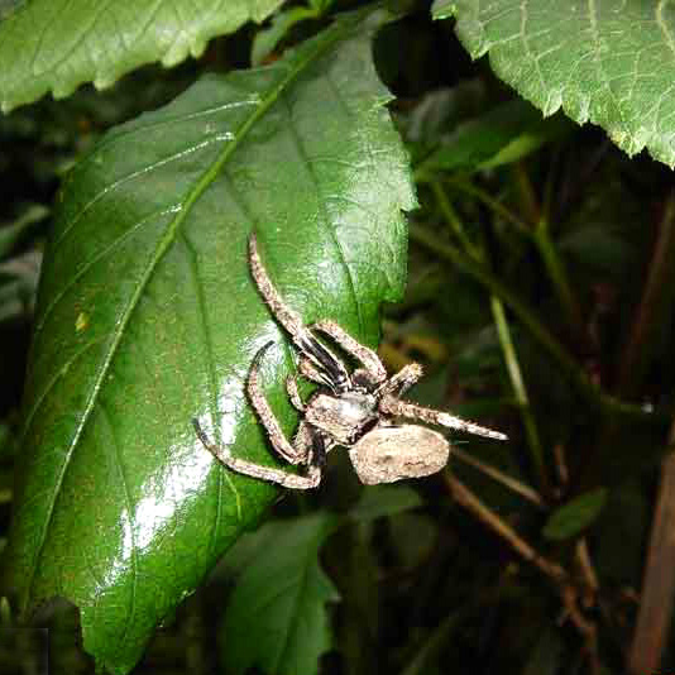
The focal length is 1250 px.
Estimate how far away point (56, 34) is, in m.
0.130
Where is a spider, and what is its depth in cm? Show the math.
Pixel: (341, 407)
Opposite edges: (253, 359), (443, 465)
Apparent span = √((443 - 253)² + (465 - 359)²) = 218 px
Real span ≈ 2.5 cm
Distance from the camera = focal length · real span / apparent span = 1250 · 2.5 / 218 = 14.3 cm
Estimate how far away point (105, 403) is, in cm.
11.8
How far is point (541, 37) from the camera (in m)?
0.121
